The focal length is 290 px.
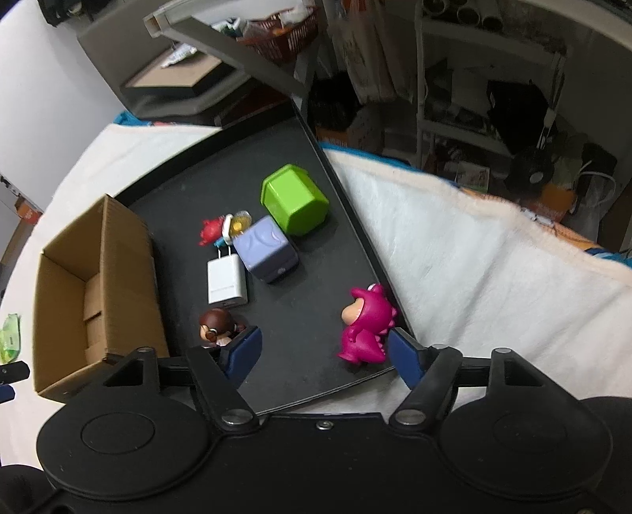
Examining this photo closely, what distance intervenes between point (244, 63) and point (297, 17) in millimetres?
235

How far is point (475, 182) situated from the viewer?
531mm

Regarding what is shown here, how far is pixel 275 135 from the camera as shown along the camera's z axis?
1.207 ft

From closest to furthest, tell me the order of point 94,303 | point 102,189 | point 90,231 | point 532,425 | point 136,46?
point 532,425, point 90,231, point 94,303, point 102,189, point 136,46

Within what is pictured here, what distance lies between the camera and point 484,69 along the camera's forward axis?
1.717ft

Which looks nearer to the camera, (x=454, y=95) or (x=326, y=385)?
(x=326, y=385)

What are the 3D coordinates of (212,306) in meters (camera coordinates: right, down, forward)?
(-0.108, 0.044, 0.268)

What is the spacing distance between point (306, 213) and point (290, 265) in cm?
5.1

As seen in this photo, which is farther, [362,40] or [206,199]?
[362,40]

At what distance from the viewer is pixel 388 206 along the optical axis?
0.278m

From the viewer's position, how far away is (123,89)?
591mm

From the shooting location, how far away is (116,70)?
0.594 metres

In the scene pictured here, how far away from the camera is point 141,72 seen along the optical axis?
0.626 meters

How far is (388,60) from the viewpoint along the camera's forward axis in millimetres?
496

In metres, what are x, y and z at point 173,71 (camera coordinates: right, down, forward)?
(-0.419, -0.524, 0.616)

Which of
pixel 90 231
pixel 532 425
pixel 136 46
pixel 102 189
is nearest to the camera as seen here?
pixel 532 425

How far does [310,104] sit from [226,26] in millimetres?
323

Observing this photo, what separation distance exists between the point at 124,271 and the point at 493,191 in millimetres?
677

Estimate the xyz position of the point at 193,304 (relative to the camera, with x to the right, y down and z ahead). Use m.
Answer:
(-0.138, 0.046, 0.287)

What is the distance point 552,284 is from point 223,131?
0.423 metres

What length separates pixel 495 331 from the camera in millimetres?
213

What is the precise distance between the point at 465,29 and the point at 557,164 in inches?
13.15

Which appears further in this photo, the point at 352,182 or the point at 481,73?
the point at 481,73
